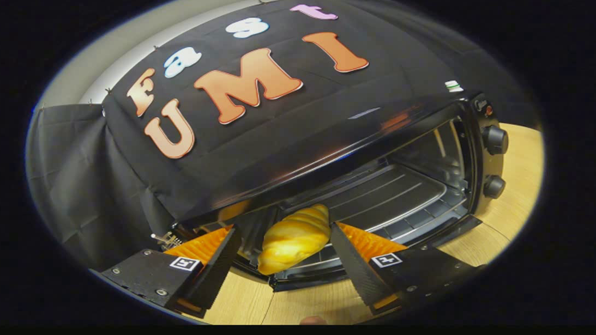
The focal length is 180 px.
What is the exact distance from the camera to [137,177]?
29.87 inches

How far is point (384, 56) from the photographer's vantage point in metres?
0.547

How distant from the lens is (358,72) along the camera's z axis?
58.8 centimetres

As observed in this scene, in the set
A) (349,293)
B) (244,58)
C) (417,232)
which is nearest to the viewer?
(349,293)

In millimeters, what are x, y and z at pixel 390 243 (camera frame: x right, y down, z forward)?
(65, 61, 101)

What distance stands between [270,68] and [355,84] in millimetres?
347

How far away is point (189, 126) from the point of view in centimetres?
68.7

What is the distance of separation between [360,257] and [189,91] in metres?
0.884

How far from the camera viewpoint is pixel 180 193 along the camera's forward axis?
0.809 meters

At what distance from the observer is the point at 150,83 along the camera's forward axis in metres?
0.593

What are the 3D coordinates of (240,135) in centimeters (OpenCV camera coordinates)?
(-23.6, -15.3, 69.6)

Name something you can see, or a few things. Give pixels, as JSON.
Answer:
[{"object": "wooden table", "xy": [516, 190]}, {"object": "black toaster oven", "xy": [345, 136]}, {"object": "golden twisted bread roll", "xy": [293, 239]}, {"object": "wire rack", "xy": [420, 234]}]

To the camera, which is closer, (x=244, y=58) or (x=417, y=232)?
(x=417, y=232)

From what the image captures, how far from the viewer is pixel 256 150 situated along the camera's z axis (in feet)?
2.340

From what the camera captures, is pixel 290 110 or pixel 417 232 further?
pixel 290 110

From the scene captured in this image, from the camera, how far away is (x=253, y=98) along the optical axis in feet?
2.112

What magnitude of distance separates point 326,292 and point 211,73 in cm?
88.3

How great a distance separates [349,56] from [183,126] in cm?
81.5
